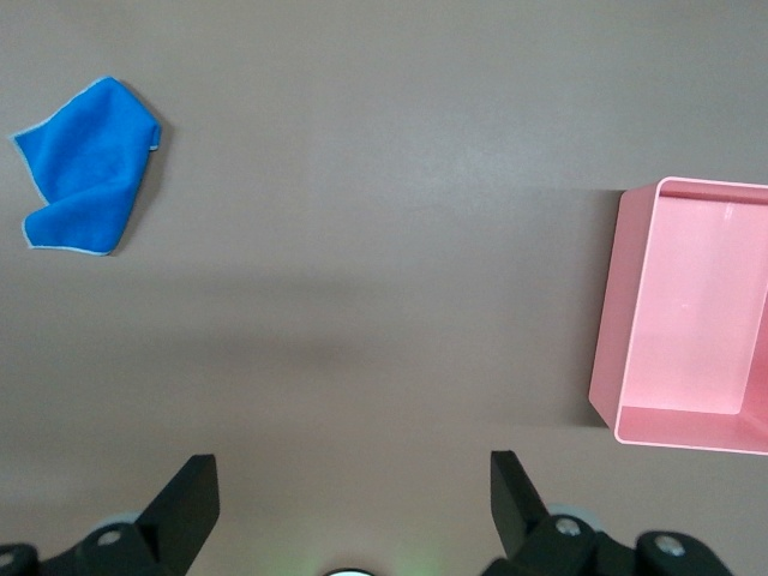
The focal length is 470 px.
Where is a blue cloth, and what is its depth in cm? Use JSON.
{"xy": [87, 155], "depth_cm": 61.7}
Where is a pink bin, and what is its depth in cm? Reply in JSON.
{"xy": [681, 359], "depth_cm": 65.3}
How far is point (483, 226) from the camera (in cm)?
62.7
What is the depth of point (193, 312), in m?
0.65
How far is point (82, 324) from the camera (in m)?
0.66
